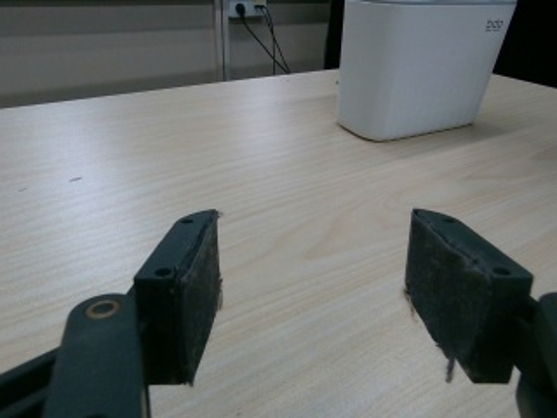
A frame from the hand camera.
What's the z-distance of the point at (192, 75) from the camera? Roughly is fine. 156 cm
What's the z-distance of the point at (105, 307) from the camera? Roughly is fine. 7 cm
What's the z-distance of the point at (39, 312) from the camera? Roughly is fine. 16 cm
